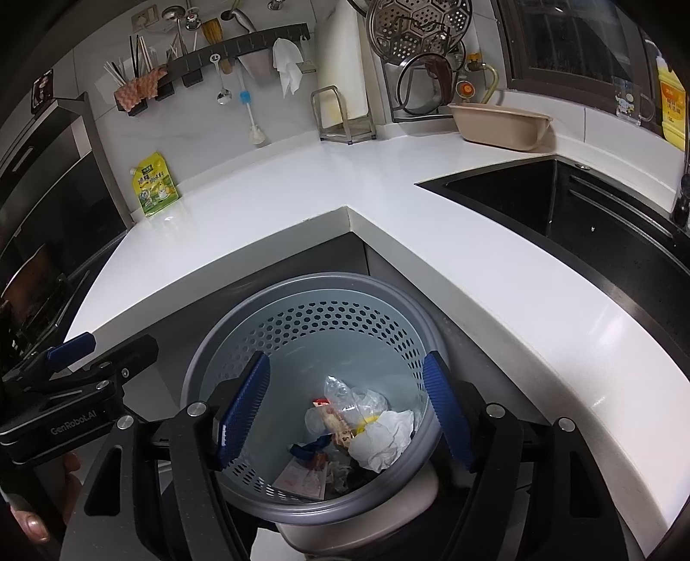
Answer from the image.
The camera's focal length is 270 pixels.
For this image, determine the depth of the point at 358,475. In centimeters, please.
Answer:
32.2 centimeters
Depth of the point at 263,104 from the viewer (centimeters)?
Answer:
61.7 centimeters
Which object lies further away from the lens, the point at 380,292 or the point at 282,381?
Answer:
the point at 282,381
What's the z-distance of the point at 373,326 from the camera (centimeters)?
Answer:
32.6 centimeters
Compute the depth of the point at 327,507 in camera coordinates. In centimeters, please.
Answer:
13.4 centimeters
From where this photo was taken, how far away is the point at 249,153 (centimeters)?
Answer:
69.0 centimeters
